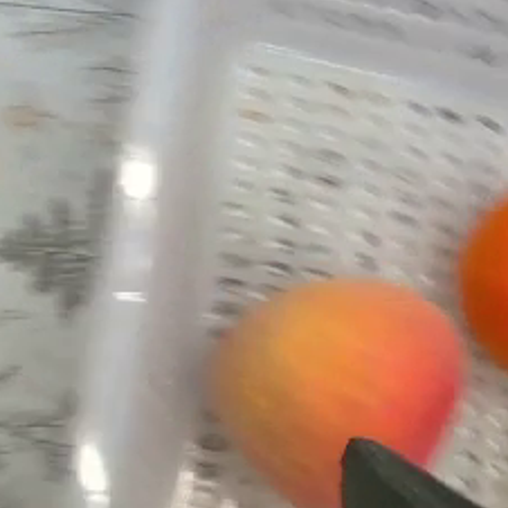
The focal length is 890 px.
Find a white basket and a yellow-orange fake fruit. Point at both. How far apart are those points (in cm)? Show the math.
White basket: at (428, 1), depth ≈ 32.6 cm
Yellow-orange fake fruit: at (327, 365), depth ≈ 24.9 cm
Gap in the image plane ≈ 14.4 cm
Depth gap = 32.6 - 24.9 = 7.7 cm
Distance = √(gap in the image plane² + depth gap²) = √(14.4² + 7.7²) = 16.3 cm
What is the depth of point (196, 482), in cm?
30.8
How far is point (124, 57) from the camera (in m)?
0.335
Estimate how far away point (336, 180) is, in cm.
33.9
